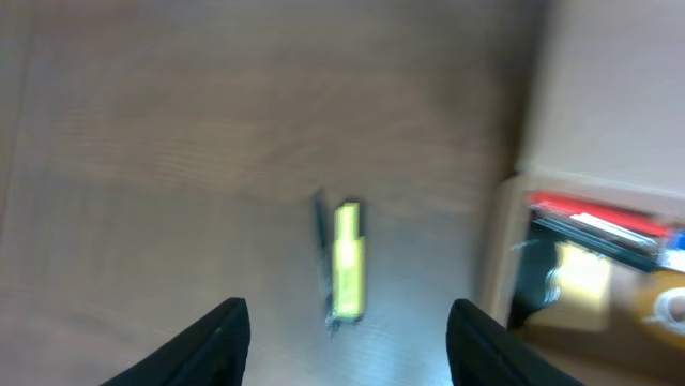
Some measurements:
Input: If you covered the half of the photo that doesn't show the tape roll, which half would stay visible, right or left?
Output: right
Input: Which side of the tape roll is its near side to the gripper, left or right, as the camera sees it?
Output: left
